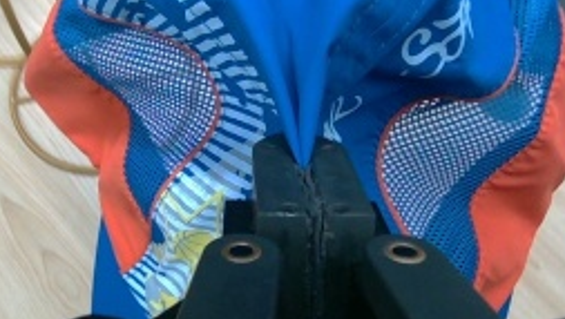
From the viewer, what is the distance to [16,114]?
0.397 m

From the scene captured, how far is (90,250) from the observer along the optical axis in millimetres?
362

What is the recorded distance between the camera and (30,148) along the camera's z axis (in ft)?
1.267

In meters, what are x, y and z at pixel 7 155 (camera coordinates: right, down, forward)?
(-0.225, -0.004, 0.384)

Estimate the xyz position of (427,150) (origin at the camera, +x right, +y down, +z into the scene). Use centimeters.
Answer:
(3.7, -0.2, 12.7)

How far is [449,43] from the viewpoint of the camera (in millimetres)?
112

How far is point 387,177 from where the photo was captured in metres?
0.128

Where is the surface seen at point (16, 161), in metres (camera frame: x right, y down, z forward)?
(-0.217, 0.002, 0.383)

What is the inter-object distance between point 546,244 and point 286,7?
1.230ft

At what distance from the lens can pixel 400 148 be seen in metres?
0.126

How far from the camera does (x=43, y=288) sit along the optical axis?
1.152ft

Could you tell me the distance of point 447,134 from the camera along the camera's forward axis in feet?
0.414

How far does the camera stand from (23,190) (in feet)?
1.232
